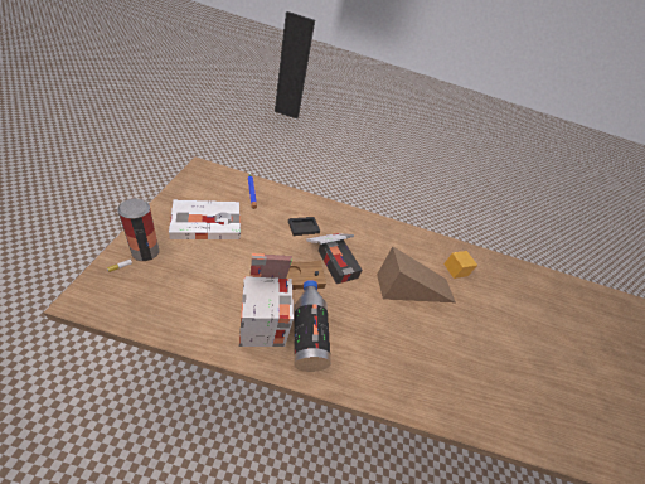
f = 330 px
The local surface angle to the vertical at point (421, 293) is 1°.
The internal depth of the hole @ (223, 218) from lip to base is 19 millimetres.
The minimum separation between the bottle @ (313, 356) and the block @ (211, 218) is 202 millimetres.
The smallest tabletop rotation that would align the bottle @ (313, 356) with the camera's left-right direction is 87°.
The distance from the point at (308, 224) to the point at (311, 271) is 168 millimetres.
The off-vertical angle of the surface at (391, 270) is 0°.
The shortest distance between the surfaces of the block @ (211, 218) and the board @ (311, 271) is 124 millimetres.
